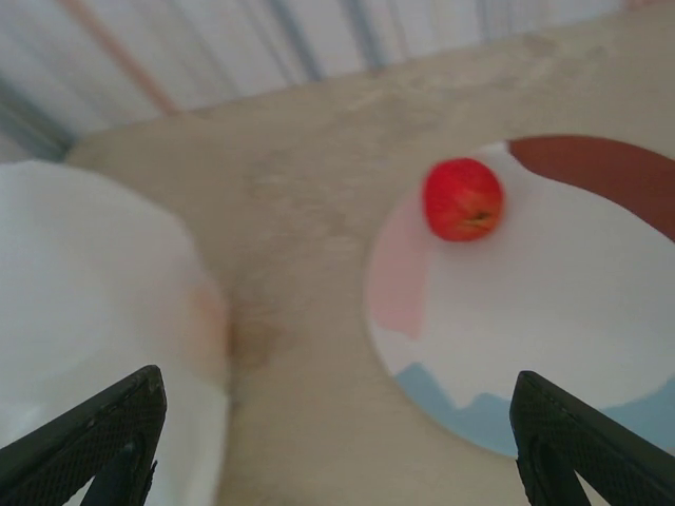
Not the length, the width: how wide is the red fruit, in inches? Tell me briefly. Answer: Best guess: 2.2 inches.
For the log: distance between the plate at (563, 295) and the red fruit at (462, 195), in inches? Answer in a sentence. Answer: That's roughly 3.9 inches.
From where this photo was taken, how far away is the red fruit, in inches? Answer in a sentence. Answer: The depth is 11.4 inches.
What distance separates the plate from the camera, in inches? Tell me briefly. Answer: 11.3 inches, roughly.
